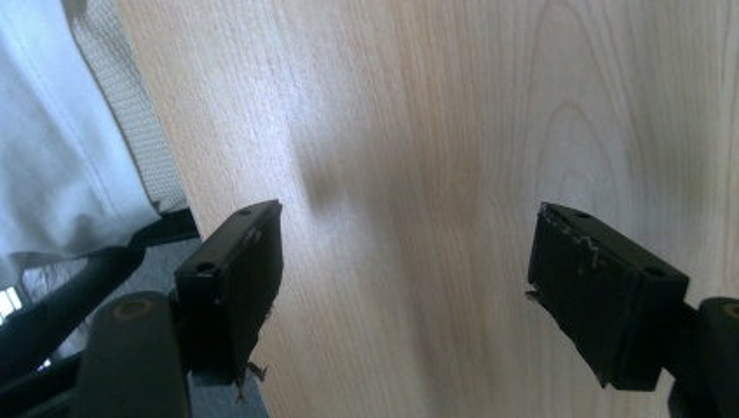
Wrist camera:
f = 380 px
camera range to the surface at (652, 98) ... 11.0 cm
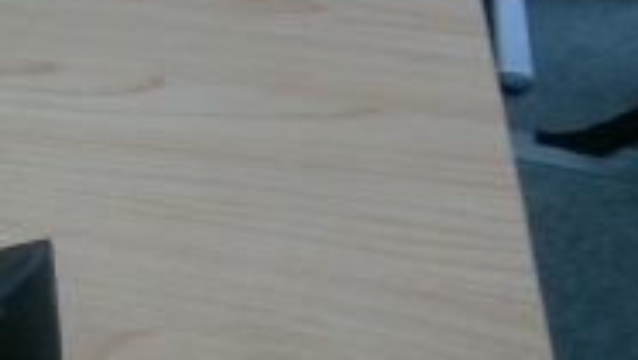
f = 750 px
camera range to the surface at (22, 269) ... 8.2 cm
